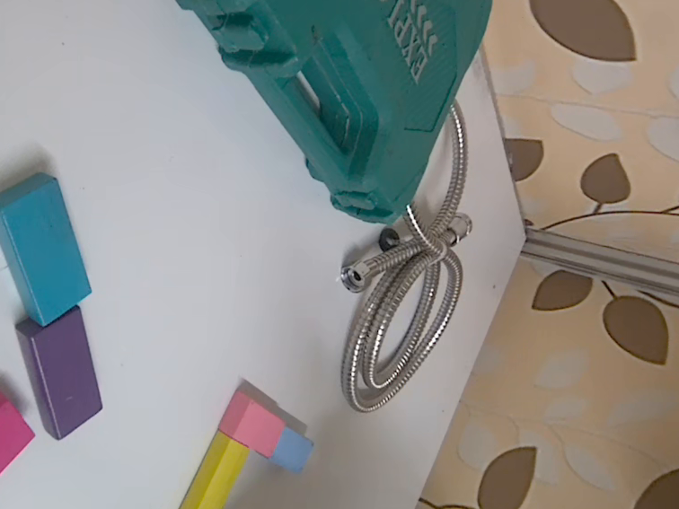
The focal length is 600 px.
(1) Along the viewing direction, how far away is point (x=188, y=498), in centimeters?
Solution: approx. 40 centimeters
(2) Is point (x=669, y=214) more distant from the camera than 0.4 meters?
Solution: yes
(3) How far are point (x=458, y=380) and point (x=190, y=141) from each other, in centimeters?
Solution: approx. 59 centimeters
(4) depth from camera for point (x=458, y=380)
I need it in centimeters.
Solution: approx. 83 centimeters
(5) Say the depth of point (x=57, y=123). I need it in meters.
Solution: approx. 0.25 meters
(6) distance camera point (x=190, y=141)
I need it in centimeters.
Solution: approx. 33 centimeters
